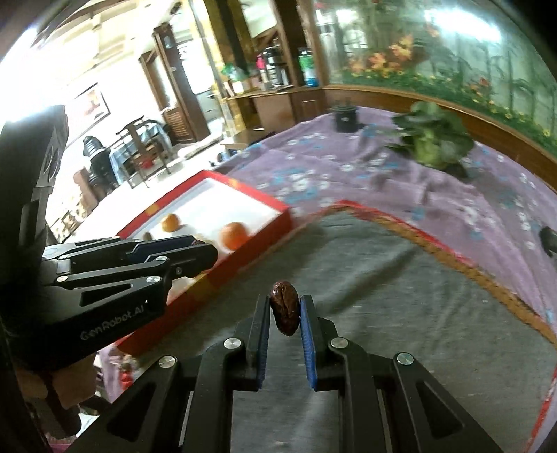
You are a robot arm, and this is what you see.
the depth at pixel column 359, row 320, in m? 0.169 m
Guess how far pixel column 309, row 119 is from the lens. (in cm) 133.2 cm
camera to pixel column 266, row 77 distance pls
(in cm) 134.4 cm
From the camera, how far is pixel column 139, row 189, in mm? 2632 mm
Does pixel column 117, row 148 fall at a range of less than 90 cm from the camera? no
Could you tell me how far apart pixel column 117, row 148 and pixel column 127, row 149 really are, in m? 0.526 m
